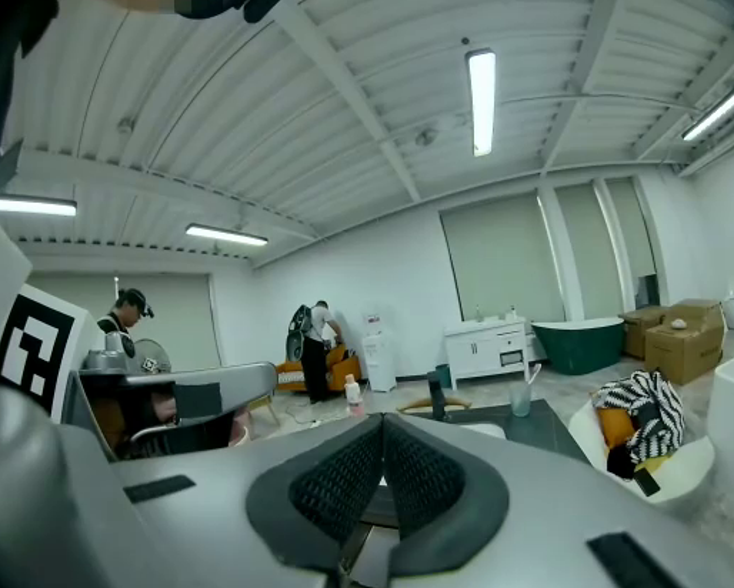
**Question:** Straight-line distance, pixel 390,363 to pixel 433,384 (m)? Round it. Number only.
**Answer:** 2.6

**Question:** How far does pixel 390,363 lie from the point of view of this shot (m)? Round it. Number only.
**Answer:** 3.1

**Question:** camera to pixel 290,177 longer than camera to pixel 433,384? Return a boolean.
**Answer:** true

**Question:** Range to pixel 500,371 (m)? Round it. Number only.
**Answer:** 2.2

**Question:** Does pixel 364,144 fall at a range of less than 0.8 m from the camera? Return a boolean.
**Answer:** false

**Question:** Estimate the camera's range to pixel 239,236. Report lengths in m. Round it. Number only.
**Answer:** 2.6

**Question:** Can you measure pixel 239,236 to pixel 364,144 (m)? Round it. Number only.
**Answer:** 1.9

